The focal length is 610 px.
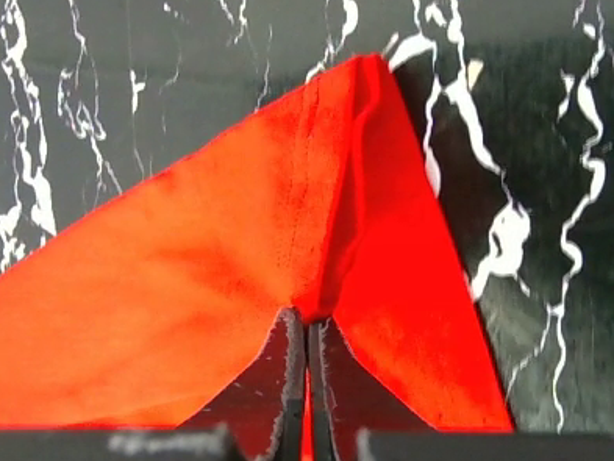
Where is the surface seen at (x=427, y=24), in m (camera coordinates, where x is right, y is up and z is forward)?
(0.036, 0.061, 0.182)

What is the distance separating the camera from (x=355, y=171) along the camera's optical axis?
18.7 cm

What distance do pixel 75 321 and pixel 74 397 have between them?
35 mm

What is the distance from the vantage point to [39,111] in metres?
0.287

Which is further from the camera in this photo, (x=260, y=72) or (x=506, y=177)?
(x=260, y=72)

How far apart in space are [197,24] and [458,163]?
0.371ft

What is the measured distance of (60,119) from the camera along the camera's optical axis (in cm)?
28.0

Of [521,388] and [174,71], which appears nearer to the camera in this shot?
[521,388]

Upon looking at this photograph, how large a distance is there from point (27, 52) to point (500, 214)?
9.07 inches

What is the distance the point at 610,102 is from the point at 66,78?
0.728 ft

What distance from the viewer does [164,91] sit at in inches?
9.55

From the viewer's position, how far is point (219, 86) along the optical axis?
227mm

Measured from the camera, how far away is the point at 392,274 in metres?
0.187

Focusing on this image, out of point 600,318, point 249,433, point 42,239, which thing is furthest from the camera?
point 42,239

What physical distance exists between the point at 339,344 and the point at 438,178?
8.6 cm

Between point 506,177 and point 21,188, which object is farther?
point 21,188

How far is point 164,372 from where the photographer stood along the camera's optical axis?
0.834 feet

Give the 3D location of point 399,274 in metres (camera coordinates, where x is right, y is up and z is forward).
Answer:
(0.028, -0.013, 0.186)

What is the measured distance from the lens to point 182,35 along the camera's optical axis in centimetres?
23.4

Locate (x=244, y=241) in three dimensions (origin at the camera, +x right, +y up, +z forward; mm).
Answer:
(-22, -4, 222)

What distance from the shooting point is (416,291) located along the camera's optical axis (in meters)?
0.186

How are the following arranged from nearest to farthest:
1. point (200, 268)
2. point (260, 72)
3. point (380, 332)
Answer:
1. point (380, 332)
2. point (260, 72)
3. point (200, 268)

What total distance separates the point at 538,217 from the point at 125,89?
17.2 centimetres
